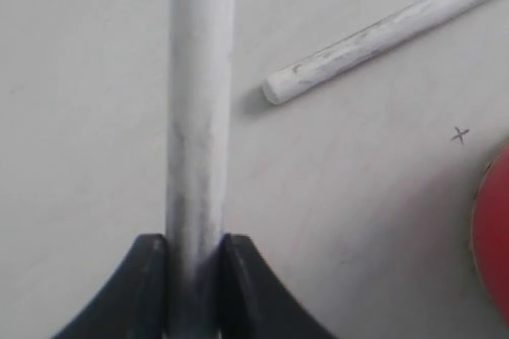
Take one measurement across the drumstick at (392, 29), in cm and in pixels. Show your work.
Physical size ≈ 1.4 cm
Edge pixels: (387, 18), (400, 43)
Size in pixels = sqrt((400 - 387)^2 + (43 - 18)^2) = 28 px
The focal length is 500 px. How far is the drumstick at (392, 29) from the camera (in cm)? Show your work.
Depth = focal length * physical size / size in pixels = 500 * 1.4 / 28 = 25.0 cm
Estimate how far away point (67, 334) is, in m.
0.075
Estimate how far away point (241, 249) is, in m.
0.106
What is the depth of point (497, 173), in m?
0.215
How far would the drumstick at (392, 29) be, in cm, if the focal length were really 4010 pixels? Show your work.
Depth = focal length * physical size / size in pixels = 4010 * 1.4 / 28 = 200.5 cm
